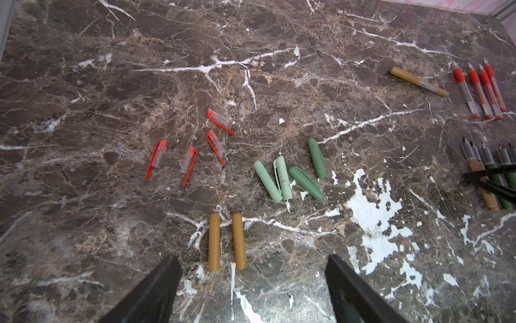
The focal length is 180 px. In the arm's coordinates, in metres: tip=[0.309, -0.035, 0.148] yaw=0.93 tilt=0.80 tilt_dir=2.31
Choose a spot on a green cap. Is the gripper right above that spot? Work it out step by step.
Green cap: at (296, 173)
Where the gripper would land: (227, 242)
Error right in the picture: about 0.094 m
Error up in the picture: about 0.084 m
Picture right, in the arm's axes = (cos(yaw), sin(yaw)) = (cos(0.93), sin(0.93)) = (0.598, 0.802)
Picture up, in the arm's axes = (-sin(yaw), cos(yaw)) = (-0.802, 0.598)
Move = error right * picture right + error up * picture up = 0.094 * (0.598, 0.802) + 0.084 * (-0.802, 0.598) = (-0.011, 0.126) m
New position = tip + move = (0.309, -0.035) + (-0.011, 0.126) = (0.298, 0.091) m
Length of the move = sqrt((-0.011)^2 + 0.126^2) = 0.126 m
Lined up (within 0.02 m)? 0.126 >= 0.02, so no
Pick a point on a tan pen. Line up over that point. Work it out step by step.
Tan pen: at (396, 72)
Where the gripper would land: (227, 242)
Error right in the picture: about 0.325 m
Error up in the picture: about 0.285 m
Picture right, in the arm's axes = (cos(yaw), sin(yaw)) = (cos(0.93), sin(0.93)) = (0.598, 0.802)
Picture up, in the arm's axes = (-sin(yaw), cos(yaw)) = (-0.802, 0.598)
Move = error right * picture right + error up * picture up = 0.325 * (0.598, 0.802) + 0.285 * (-0.802, 0.598) = (-0.034, 0.431) m
New position = tip + move = (0.309, -0.035) + (-0.034, 0.431) = (0.275, 0.396) m
Length of the move = sqrt((-0.034)^2 + 0.431^2) = 0.432 m
Lined up before the move (within 0.02 m)? 0.432 >= 0.02, so no
